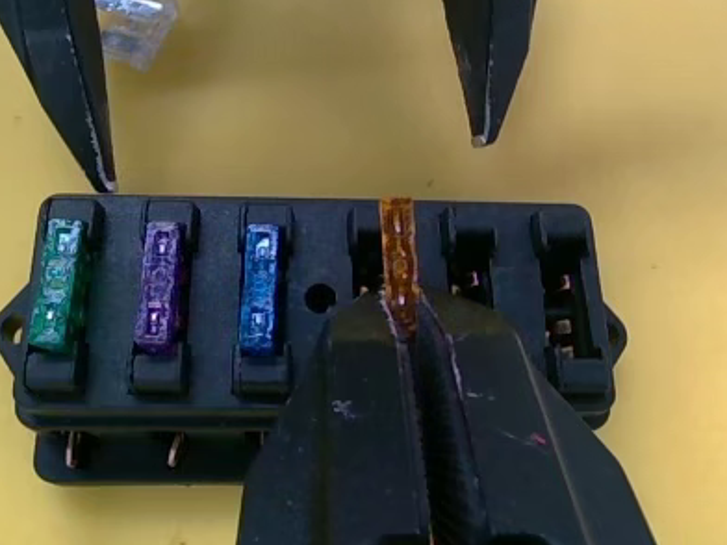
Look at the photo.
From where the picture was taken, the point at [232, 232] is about 12.0 centimetres away.
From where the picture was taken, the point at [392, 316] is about 9.0 centimetres away.
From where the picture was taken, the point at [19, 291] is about 12.3 centimetres away.
